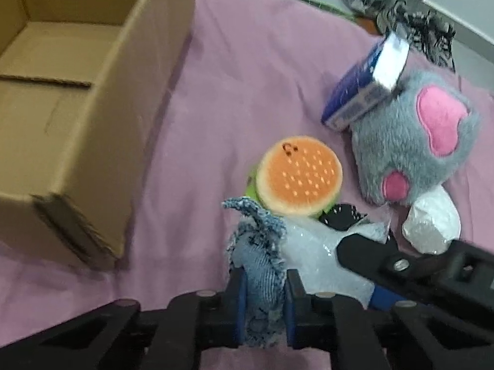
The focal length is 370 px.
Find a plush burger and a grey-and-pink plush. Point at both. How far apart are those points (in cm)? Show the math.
Plush burger: pixel (300, 176), depth ≈ 21.7 cm
Grey-and-pink plush: pixel (415, 141), depth ≈ 21.2 cm
Gap in the image plane ≈ 7.4 cm
Depth gap = 21.7 − 21.2 = 0.5 cm
Straight-line distance = √(gap in the image plane² + depth gap²) = √(7.4² + 0.5²) = 7.4 cm
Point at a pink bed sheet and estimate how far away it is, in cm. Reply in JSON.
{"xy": [21, 306], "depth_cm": 16.9}
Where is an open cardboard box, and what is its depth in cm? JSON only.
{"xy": [37, 76], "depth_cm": 21.9}
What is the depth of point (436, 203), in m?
0.231
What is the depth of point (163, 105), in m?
0.239
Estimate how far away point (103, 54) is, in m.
0.242
